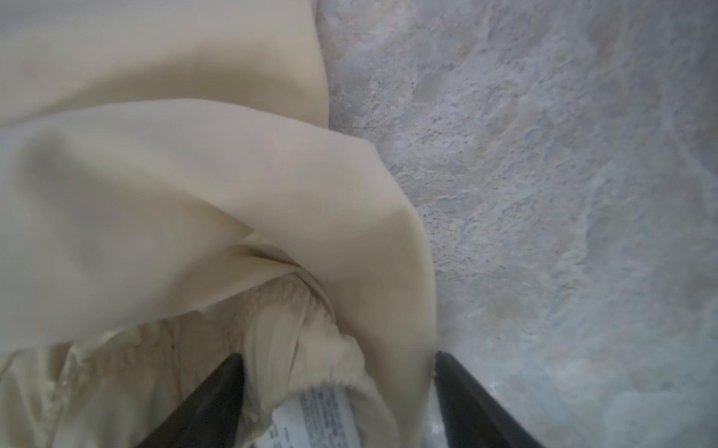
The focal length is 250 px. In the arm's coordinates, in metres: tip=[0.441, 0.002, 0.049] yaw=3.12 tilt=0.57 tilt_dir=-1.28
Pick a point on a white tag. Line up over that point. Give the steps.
White tag: pixel (312, 422)
Where the gripper would land: (337, 366)
Gap right in the image ~ -0.007 m
Gap up in the image ~ -0.014 m
Image right, in the arm's axes = (cos(yaw), sin(yaw)) = (cos(3.12), sin(3.12)) = (-1.000, 0.022)
Image up, in the arm's axes = (-sin(yaw), cos(yaw)) = (-0.022, -1.000)
Move = gap right * image right + gap up * image up = -0.007 * (-1.000, 0.022) + (-0.014) * (-0.022, -1.000) = (0.007, 0.014) m
Target = tip + move = (0.441, 0.002) + (0.007, 0.014) = (0.448, 0.016) m
Distance to move = sqrt(0.007**2 + 0.014**2) = 0.016 m
Lined up before the move (within 0.02 m)? 0.016 < 0.02, so yes
